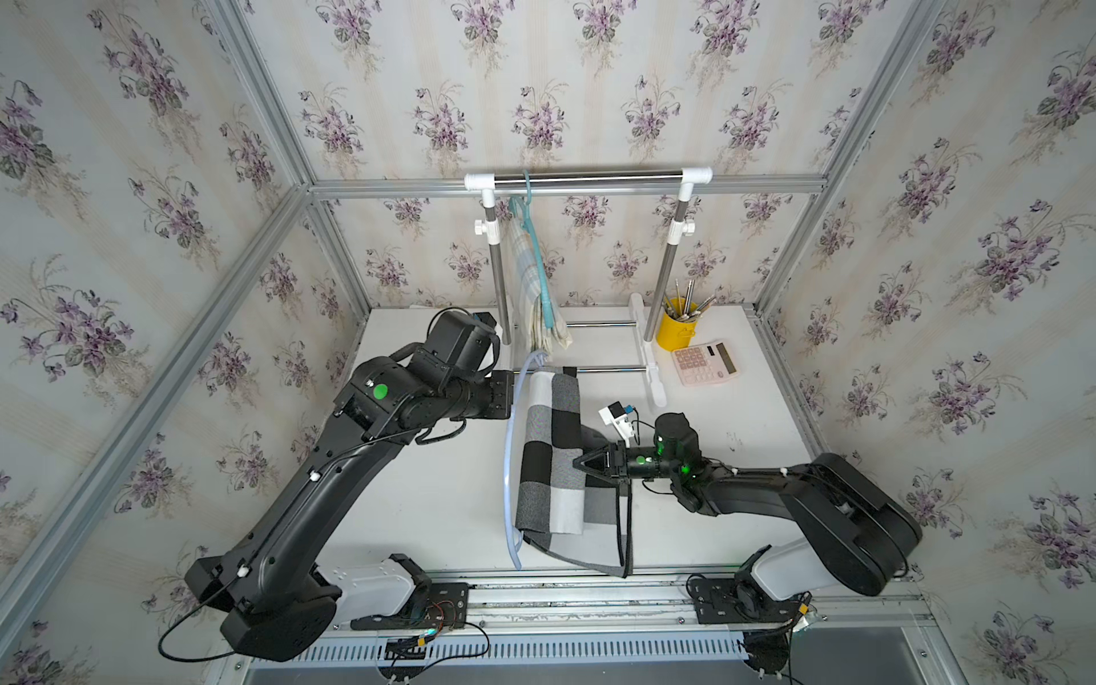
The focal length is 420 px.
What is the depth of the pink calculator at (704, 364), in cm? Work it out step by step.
True size ≈ 15.1 cm
Endpoints: (675, 371), (732, 356)
Apparent size = √((732 - 675)² + (371 - 356)²) = 59 px
Depth = focal length × true size / apparent size = 420 × 15.1 / 59 = 107.5 cm
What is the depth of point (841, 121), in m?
0.889
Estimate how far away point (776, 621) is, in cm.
72.7
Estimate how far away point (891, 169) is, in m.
0.808
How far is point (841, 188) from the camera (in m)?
0.962
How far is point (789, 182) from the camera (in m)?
0.965
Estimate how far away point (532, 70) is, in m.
0.822
